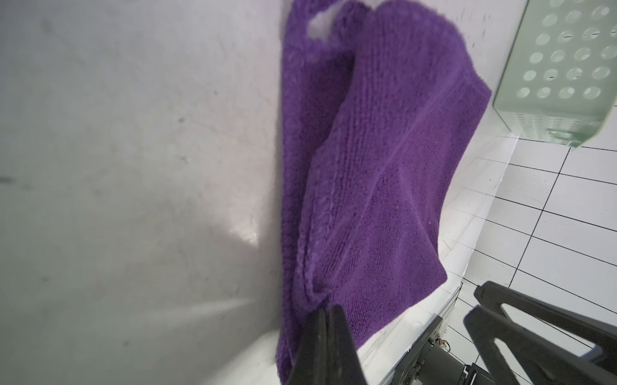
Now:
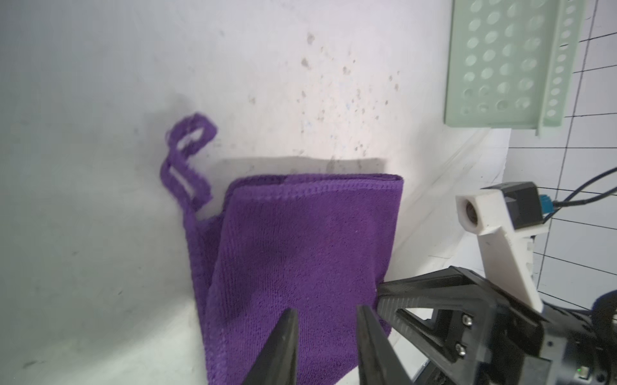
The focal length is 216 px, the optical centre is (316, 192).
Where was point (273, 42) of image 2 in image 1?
out of view
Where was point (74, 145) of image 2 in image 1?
out of view
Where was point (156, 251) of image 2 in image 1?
[247, 75]
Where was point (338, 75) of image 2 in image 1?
out of view
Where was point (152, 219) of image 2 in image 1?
[257, 13]
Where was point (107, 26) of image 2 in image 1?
out of view
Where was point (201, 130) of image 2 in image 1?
out of view
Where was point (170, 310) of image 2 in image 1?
[238, 183]
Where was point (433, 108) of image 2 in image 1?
[493, 82]
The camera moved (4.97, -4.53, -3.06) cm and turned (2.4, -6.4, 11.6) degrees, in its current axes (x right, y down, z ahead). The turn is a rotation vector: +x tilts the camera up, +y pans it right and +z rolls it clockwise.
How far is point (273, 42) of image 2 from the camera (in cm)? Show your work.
Match in image 1: out of view, so can't triangulate
Depth ≈ 10.6 cm
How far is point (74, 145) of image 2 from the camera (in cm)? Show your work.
Match in image 1: out of view, so can't triangulate
Depth ≈ 7.0 cm
